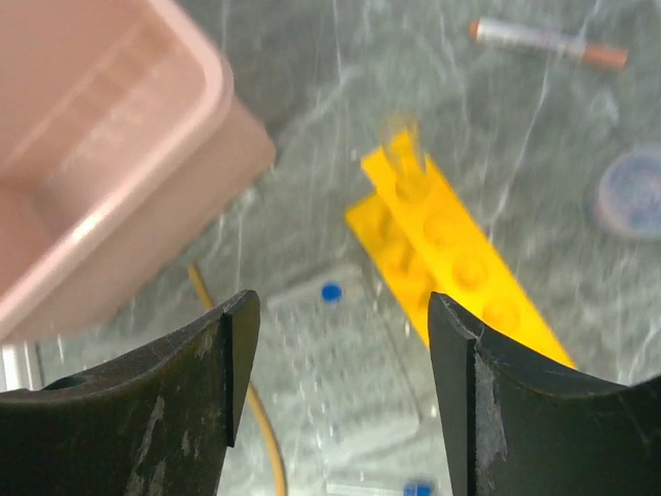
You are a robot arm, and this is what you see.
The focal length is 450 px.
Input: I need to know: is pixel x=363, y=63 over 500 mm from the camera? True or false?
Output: False.
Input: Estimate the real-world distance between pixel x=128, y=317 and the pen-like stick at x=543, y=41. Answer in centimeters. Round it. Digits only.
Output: 44
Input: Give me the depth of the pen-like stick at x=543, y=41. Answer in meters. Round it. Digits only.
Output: 0.35
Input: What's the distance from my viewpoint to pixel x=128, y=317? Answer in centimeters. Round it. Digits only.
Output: 44
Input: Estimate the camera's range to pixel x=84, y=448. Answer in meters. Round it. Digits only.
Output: 0.06
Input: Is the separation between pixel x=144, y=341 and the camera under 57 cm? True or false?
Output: True.
